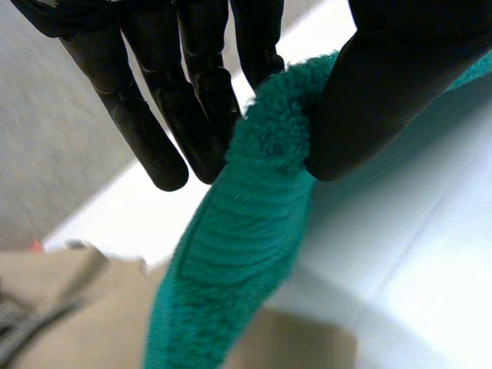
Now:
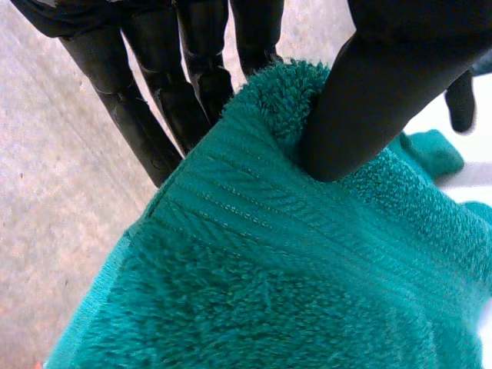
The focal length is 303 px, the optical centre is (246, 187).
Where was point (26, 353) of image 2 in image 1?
[22, 229]
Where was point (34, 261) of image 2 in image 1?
[13, 130]
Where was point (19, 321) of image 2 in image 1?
[8, 196]
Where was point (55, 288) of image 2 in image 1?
[43, 163]
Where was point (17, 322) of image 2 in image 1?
[5, 197]
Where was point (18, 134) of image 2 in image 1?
out of view
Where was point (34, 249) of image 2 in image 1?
[9, 115]
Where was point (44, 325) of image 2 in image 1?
[37, 202]
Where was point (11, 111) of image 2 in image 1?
out of view
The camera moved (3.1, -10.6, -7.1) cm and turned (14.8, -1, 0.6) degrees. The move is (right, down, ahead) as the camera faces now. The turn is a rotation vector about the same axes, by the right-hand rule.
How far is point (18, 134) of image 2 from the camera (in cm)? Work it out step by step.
In image 1: out of view, so can't triangulate
Depth by eye ~ 55.8 cm
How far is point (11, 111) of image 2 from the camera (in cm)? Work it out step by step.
In image 1: out of view, so can't triangulate
Depth by eye ~ 55.0 cm
